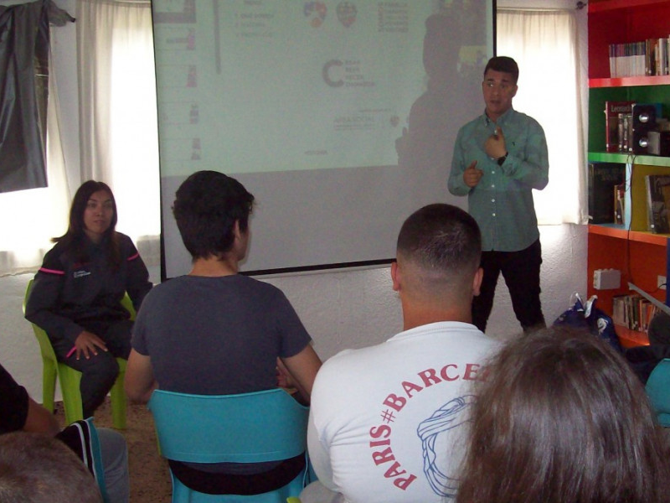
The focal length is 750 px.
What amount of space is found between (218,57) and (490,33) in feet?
5.03

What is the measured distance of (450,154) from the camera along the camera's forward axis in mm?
4224

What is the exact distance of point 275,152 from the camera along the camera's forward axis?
3.91 m

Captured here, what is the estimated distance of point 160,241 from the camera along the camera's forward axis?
3.78m

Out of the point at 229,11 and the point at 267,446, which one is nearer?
the point at 267,446

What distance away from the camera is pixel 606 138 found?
466cm

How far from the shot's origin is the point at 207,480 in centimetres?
182

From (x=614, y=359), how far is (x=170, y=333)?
1254mm

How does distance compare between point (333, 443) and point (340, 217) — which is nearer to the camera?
point (333, 443)

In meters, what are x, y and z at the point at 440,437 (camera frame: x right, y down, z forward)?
(0.18, 0.32, 1.31)

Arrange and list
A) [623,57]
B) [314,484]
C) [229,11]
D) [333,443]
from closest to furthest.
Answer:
[333,443] → [314,484] → [229,11] → [623,57]

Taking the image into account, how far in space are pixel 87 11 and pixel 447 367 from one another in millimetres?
3021

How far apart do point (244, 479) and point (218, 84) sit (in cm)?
242

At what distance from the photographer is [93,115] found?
3707mm

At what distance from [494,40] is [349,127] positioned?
0.96 m

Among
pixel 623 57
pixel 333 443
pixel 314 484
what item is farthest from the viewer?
pixel 623 57

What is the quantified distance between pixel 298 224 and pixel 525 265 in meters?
1.19

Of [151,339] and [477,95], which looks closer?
[151,339]

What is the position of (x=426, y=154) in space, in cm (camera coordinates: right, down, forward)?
(51, -54, 418)

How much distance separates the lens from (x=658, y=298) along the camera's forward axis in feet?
15.2

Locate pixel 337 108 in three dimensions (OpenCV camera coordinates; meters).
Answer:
(0.01, -0.76, 3.99)

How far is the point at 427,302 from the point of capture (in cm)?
159

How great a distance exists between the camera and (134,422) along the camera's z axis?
3614 millimetres
